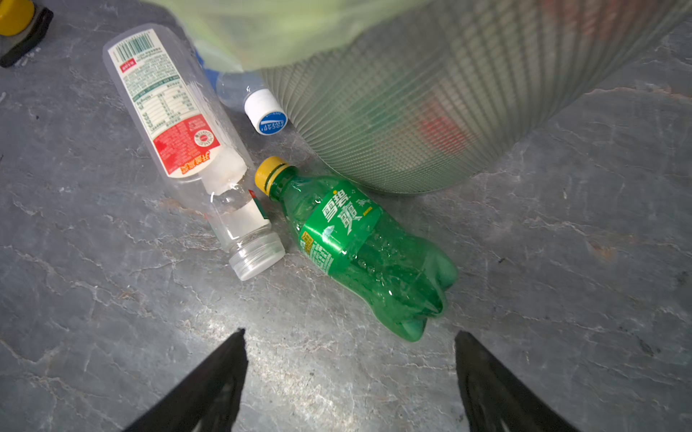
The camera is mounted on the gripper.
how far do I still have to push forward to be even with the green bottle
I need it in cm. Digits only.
6.8
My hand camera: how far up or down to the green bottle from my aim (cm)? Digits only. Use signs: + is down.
-0.1
